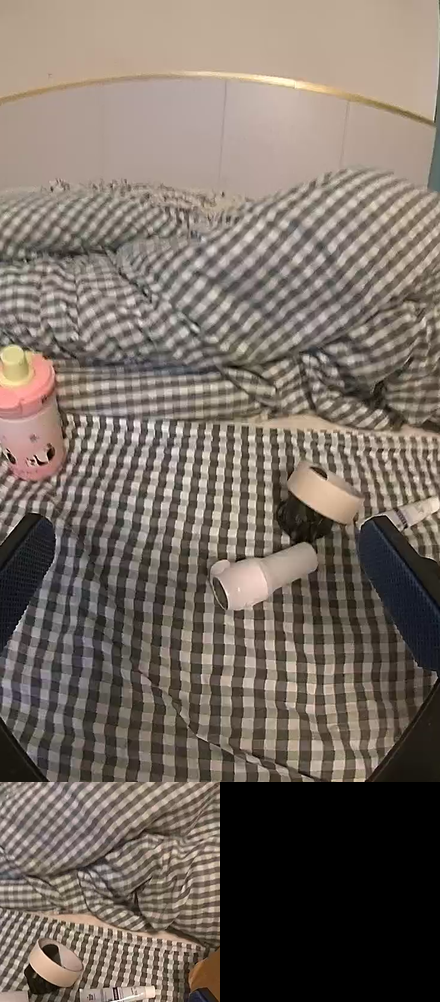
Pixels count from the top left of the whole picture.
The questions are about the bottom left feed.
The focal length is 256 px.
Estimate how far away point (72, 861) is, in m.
0.446
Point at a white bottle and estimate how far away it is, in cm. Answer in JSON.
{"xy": [1, 1001], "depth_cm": 33.0}
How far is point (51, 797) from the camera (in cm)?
38.9
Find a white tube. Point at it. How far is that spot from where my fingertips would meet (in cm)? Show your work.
Where the fingertips would meet: pixel (85, 984), depth ≈ 12.9 cm
White tube: pixel (117, 994), depth ≈ 36.9 cm
Forward = object depth - fingertip depth = 36.9 - 12.9 = 24.0 cm
Right of the fingertips ≈ 4.9 cm
Down from the fingertips ≈ 8.6 cm
Total distance = √(forward² + right² + down²) = √(24.0² + 4.9² + 8.6²) = 26.0 cm
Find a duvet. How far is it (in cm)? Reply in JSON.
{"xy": [83, 822], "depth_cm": 40.0}
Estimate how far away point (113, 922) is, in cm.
49.3
